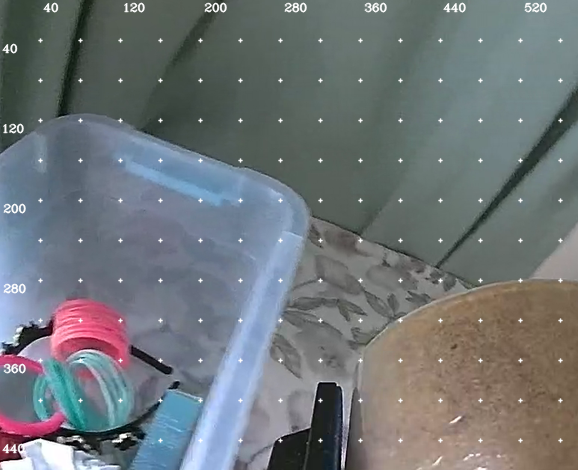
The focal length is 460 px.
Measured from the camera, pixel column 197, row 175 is 329 millimeters away.
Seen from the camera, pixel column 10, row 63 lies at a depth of 324 millimeters.
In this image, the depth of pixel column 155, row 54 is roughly 457 millimeters.
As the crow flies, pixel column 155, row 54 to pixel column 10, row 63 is 170 millimeters.
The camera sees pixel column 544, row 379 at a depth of 66 millimeters.
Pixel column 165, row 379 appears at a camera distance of 362 millimeters.
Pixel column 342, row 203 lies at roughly 556 millimeters from the camera.
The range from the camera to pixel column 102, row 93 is 465 millimeters.
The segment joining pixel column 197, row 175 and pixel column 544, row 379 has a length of 293 millimeters.
